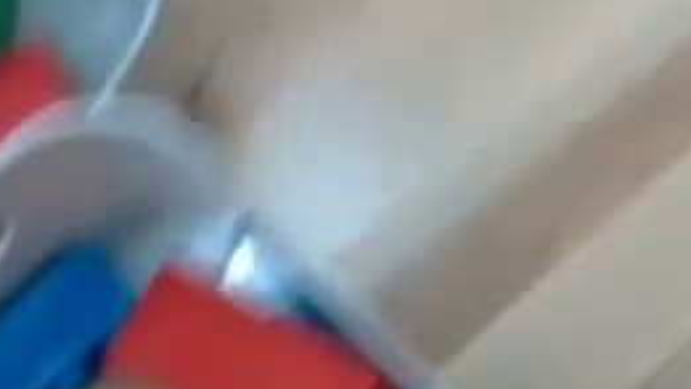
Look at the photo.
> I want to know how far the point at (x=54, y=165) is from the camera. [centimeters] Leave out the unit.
18.1
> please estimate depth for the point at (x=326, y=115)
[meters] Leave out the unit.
0.255
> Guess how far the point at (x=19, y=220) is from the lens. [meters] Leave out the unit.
0.192
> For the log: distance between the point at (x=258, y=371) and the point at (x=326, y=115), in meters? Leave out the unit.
0.085
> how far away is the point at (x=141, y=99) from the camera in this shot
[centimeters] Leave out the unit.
25.6
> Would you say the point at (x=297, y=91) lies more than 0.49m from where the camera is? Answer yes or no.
No
